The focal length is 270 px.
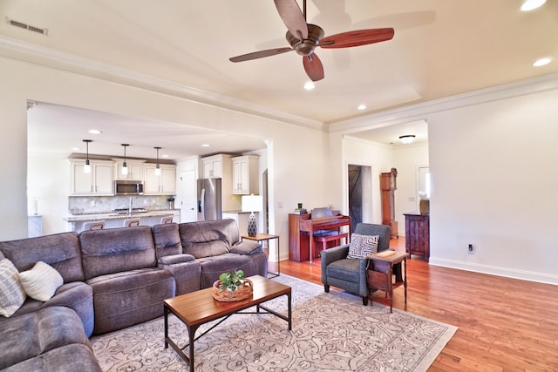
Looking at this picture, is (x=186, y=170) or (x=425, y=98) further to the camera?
(x=186, y=170)

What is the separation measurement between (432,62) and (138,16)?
331cm

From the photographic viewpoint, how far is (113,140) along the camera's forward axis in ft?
18.0

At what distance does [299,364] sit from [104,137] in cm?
519

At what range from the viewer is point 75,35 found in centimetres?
264

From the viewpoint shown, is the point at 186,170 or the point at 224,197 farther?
the point at 186,170

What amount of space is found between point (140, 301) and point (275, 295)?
1.43m

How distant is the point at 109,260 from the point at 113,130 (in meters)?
2.46

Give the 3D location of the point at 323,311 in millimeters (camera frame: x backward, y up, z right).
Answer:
(-3023, -1421, 498)

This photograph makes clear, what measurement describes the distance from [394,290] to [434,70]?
300cm

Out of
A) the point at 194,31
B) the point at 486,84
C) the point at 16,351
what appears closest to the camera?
the point at 16,351

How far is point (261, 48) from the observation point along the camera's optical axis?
9.80 ft

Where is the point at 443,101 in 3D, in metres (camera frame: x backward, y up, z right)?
(-4.70, 1.49, 2.89)

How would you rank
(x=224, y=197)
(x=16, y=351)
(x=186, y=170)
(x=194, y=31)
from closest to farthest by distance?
1. (x=16, y=351)
2. (x=194, y=31)
3. (x=224, y=197)
4. (x=186, y=170)

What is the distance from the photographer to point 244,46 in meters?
2.92

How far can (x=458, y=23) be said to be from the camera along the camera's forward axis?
8.39 feet

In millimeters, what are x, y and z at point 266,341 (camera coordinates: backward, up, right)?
(-2428, -1418, -115)

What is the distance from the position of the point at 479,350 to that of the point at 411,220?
325 centimetres

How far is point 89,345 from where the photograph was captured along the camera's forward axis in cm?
178

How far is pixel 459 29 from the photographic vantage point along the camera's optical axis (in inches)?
104

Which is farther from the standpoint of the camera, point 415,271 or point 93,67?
point 415,271

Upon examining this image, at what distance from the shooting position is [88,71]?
10.4 feet

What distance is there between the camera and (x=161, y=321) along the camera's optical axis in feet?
9.33
